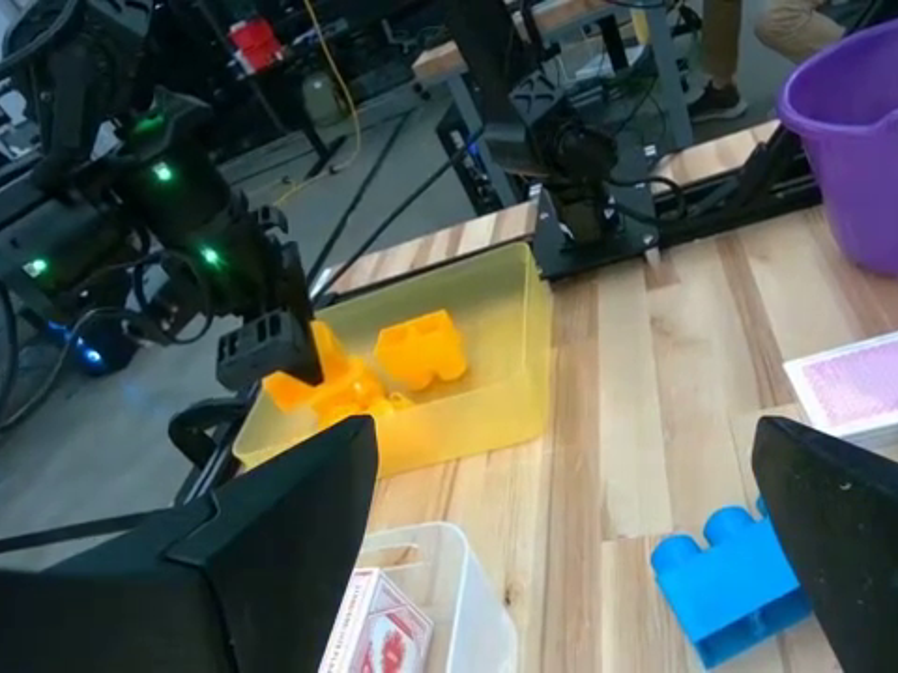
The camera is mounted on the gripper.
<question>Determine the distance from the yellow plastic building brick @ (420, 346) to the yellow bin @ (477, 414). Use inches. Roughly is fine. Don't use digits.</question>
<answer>Four inches</answer>
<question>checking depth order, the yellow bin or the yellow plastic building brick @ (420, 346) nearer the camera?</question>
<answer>The yellow bin</answer>
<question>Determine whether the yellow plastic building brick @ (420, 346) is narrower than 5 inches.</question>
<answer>Yes</answer>
